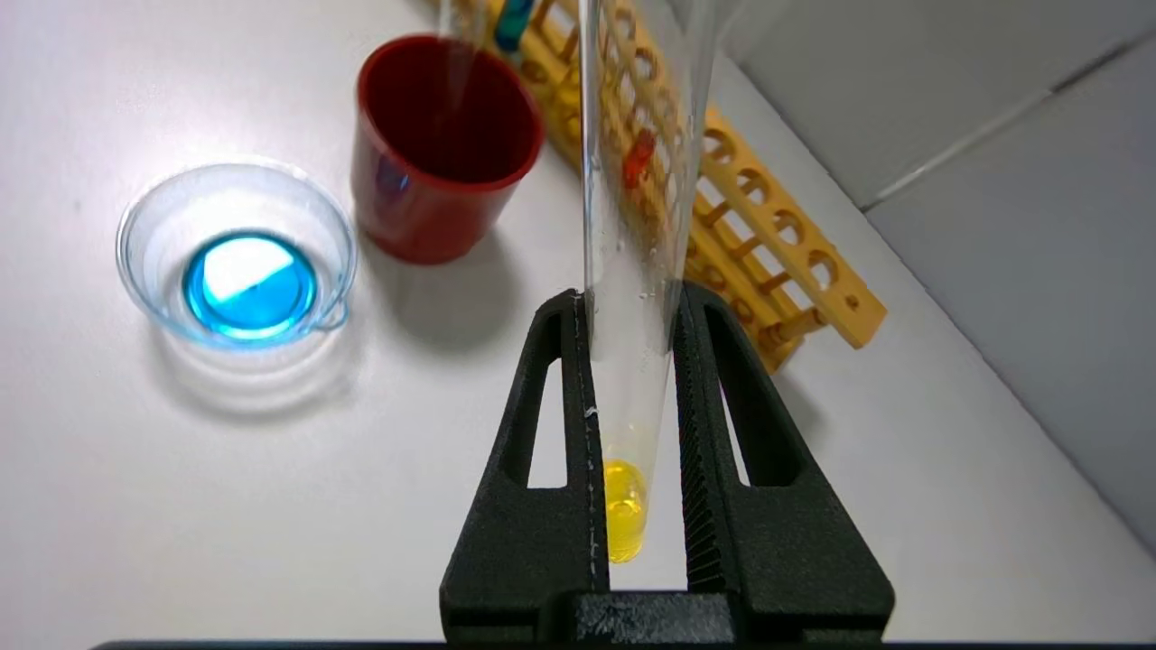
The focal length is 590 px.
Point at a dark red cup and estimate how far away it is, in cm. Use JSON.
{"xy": [447, 147], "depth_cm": 31.2}
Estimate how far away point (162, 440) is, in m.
0.245
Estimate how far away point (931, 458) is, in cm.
44.0
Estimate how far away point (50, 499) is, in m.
0.223
